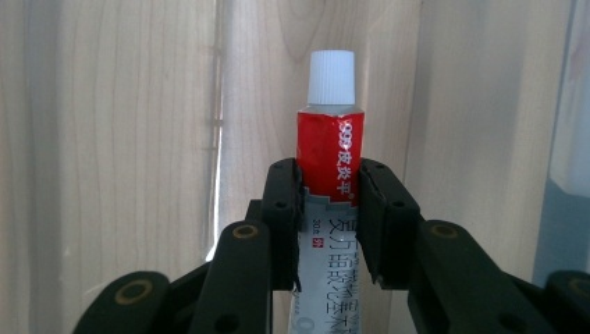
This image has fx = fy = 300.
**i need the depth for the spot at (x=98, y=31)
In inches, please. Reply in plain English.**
The camera is separated from the spot at (x=98, y=31) by 5.2 in.

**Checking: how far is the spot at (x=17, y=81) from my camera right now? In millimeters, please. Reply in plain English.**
The spot at (x=17, y=81) sits 134 mm from the camera.

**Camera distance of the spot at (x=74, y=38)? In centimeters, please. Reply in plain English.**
The estimated depth of the spot at (x=74, y=38) from the camera is 13.3 cm.

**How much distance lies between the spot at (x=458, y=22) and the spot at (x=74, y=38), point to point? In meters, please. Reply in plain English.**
Straight-line distance, the spot at (x=458, y=22) to the spot at (x=74, y=38): 0.177 m.

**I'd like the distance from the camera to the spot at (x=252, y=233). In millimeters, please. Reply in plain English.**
Looking through the camera, the spot at (x=252, y=233) is about 73 mm away.

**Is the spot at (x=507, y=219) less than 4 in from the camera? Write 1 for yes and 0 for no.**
0

